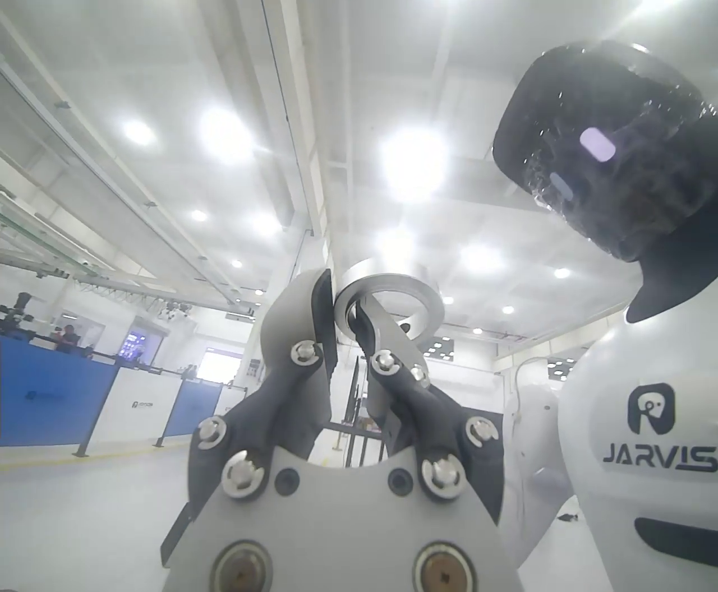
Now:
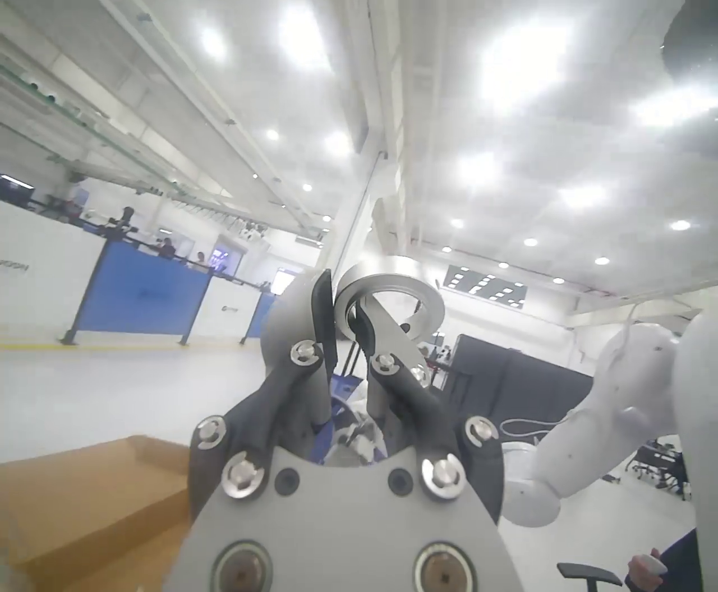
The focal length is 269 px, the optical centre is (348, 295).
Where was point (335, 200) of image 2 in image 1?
[266, 275]
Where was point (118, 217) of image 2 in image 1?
[10, 305]
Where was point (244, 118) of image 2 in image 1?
[166, 200]
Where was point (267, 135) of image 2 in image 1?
[191, 217]
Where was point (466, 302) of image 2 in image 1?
hidden
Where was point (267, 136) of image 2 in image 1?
[192, 217]
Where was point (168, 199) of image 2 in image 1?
[75, 282]
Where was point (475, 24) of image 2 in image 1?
[375, 129]
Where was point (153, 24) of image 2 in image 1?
[71, 111]
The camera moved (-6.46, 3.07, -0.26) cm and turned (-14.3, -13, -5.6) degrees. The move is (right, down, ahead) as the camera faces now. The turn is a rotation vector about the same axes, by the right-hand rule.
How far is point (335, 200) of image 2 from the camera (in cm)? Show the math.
Same point in image 1: (266, 275)
Lens distortion: small
Corrected for the turn = (266, 275) rotated by (14.3, 13, 5.6) degrees = (333, 202)
Shift in x = 333 - 335 = -2 px, too small to triangulate
Depth ≈ 680.3 cm
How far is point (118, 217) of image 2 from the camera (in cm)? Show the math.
Same point in image 1: (10, 305)
Lens distortion: too large to triangulate
Depth ≈ 494.7 cm
